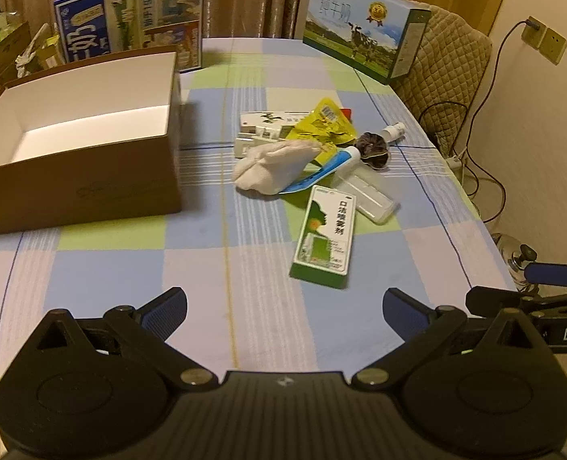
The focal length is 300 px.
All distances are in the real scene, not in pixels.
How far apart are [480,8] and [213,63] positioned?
863 mm

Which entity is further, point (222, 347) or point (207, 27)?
point (207, 27)

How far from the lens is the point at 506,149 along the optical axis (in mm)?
740

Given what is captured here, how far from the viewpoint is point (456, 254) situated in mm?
361

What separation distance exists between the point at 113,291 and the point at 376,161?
394mm

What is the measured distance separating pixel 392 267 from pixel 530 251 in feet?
1.551

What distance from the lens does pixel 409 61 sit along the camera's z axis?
0.611 metres

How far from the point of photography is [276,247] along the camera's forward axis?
0.341m

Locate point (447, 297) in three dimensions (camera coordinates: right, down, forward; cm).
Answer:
(19.9, 8.4, 32.1)

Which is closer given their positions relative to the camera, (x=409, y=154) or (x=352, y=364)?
(x=352, y=364)

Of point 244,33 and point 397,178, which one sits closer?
point 397,178

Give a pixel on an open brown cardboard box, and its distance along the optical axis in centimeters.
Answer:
(74, 187), 27.1 centimeters

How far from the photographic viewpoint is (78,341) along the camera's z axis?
0.214 feet

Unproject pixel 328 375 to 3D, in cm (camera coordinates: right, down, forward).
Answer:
(1.0, 3.3, 6.2)

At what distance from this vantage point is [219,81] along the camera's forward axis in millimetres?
537

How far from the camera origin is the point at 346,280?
12.76 inches

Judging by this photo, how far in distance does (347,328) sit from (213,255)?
163 mm

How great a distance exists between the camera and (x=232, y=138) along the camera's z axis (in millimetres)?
441
